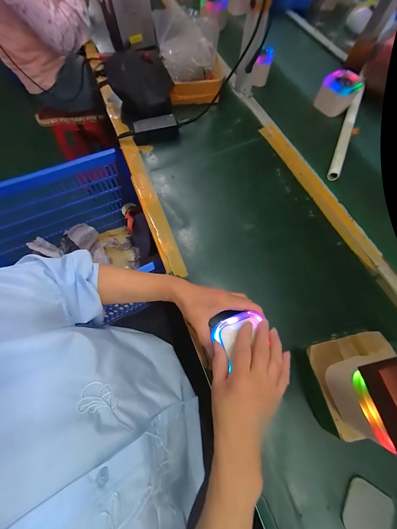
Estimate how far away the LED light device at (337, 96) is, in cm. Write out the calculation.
Edges: (351, 71), (323, 114)
Actual size ≈ 15.6 cm
Size in pixels = sqrt((351 - 323)^2 + (114 - 71)^2) = 51 px
Focal length ≈ 200 px
Distance = focal length * actual size / size in pixels = 200 * 15.6 / 51 = 61.2 cm
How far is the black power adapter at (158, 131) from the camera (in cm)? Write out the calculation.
Edges: (133, 135), (178, 126)
Actual size ≈ 12.6 cm
Size in pixels = sqrt((178 - 133)^2 + (135 - 126)^2) = 46 px
Distance = focal length * actual size / size in pixels = 200 * 12.6 / 46 = 54.8 cm
